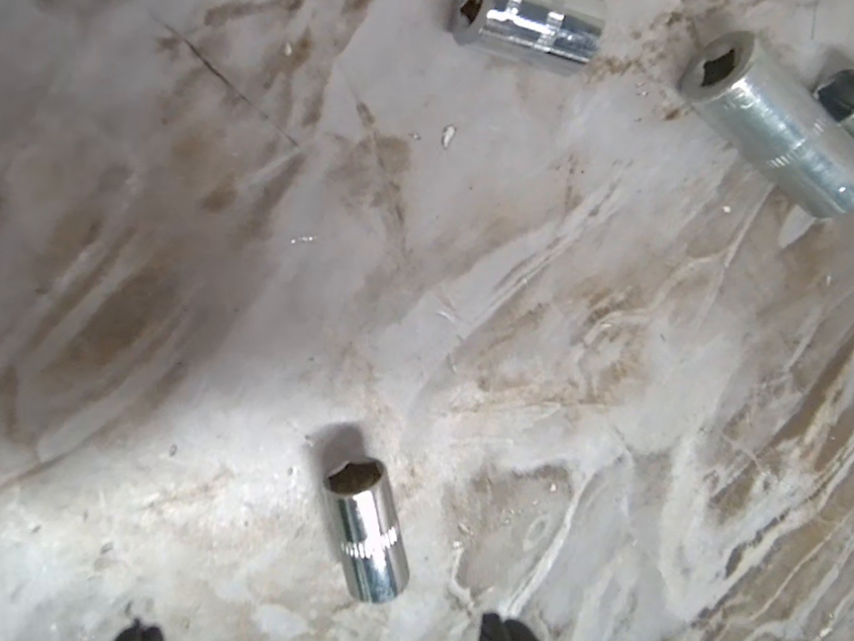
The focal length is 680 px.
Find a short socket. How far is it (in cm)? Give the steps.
Position in the image: (355, 485)
Edge pixels: (351, 462), (384, 601)
Apparent size = √((384 - 351)² + (601 - 462)²) = 143 px
Actual size ≈ 2.8 cm
Distance = focal length · actual size / apparent size = 680 · 2.8 / 143 = 13.3 cm
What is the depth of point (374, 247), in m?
0.137
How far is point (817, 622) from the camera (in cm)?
19.7
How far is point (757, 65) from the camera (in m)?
0.137
